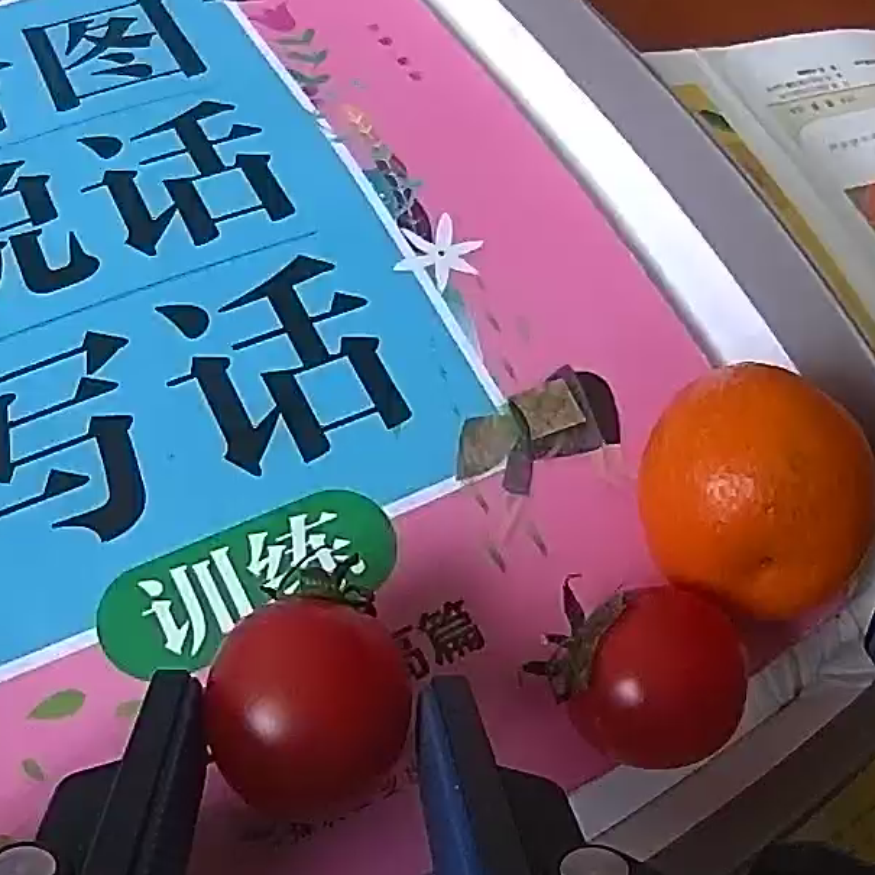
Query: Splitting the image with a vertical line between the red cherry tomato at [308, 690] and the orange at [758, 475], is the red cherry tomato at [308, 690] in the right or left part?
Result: Left
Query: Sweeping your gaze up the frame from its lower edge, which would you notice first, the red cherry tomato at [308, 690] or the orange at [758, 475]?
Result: The red cherry tomato
